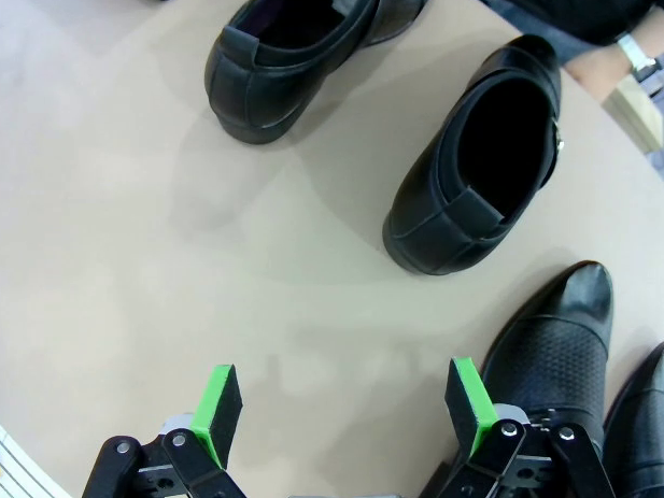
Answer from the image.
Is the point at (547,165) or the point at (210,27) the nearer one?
The point at (547,165)

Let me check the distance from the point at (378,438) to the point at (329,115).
Approx. 239 millimeters

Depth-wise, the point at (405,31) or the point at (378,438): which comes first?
The point at (378,438)

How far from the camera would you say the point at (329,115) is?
Approx. 287 millimeters

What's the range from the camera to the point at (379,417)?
Approx. 253 millimeters

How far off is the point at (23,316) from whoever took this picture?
Approx. 228 millimeters

